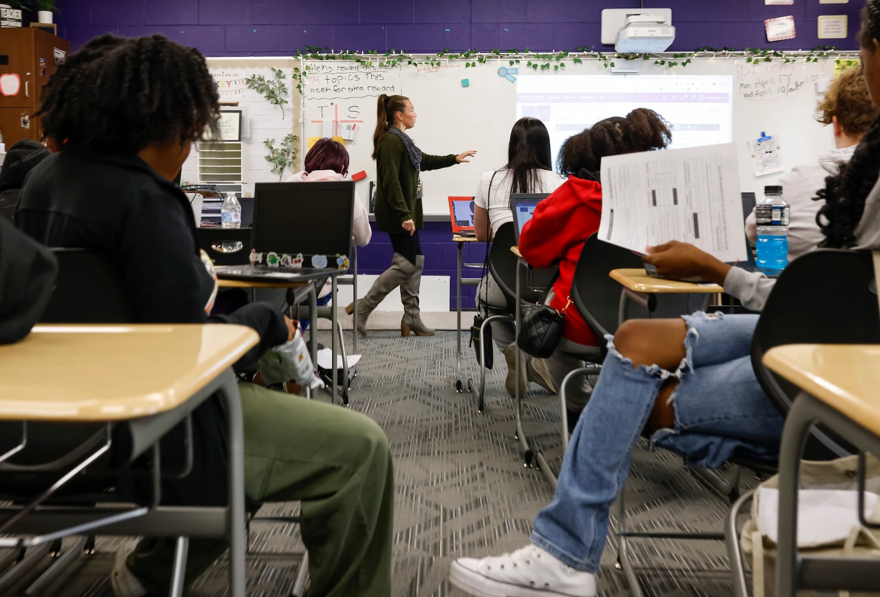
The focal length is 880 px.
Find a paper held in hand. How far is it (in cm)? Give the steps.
Position in the image: (674, 201)
Opposite edges: (602, 193), (741, 206)
Size in pixels = √((741 - 602)² + (206 - 193)²) = 140 px
Physical size ≈ 28.4 cm
Depth = focal length × physical size / size in pixels = 880 × 28.4 / 140 = 178.5 cm
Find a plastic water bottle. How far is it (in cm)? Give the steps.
Position in the image: (772, 231)
Opposite edges: (772, 275), (773, 187)
Size in pixels = √((773 - 772)² + (275 - 187)²) = 88 px
Physical size ≈ 22.4 cm
Depth = focal length × physical size / size in pixels = 880 × 22.4 / 88 = 224.0 cm
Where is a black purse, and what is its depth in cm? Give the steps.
Position in the image: (541, 329)
Opposite edges: (527, 352), (568, 297)
Size in pixels = √((568 - 527)² + (352 - 297)²) = 69 px
Physical size ≈ 17.6 cm
Depth = focal length × physical size / size in pixels = 880 × 17.6 / 69 = 224.5 cm
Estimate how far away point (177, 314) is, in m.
1.432
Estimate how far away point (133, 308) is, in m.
1.441
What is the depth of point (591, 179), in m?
2.276
